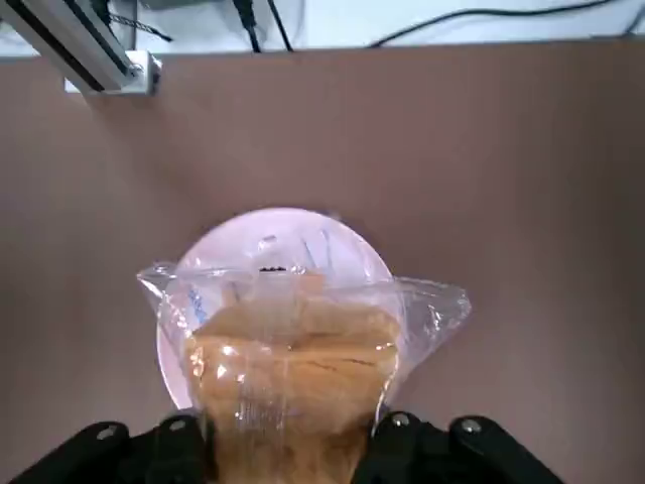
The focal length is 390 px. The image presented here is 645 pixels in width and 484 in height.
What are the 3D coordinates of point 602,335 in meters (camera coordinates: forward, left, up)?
(0.305, -0.220, -0.072)

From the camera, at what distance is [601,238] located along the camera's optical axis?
1.052 feet

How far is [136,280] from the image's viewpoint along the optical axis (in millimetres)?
314

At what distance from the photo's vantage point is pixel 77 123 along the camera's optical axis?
1.117ft

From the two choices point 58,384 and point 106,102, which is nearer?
point 58,384

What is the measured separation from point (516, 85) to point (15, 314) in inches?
18.37

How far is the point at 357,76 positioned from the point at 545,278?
0.24m

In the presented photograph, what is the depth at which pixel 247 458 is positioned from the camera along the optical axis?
0.13 meters

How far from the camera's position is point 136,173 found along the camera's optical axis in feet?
1.09

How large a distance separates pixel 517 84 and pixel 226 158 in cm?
26.8

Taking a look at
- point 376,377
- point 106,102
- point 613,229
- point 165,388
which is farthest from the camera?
point 106,102

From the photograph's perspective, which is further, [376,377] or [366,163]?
[366,163]

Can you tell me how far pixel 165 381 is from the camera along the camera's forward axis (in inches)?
11.21

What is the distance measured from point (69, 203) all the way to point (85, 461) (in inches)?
11.65

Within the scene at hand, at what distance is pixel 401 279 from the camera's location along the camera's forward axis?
310 millimetres

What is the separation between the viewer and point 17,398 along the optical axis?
29.8cm

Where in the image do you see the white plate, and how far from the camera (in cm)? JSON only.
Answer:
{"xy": [278, 236], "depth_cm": 31.3}

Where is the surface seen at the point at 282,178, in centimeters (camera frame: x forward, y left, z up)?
(33.1, 3.5, 5.5)
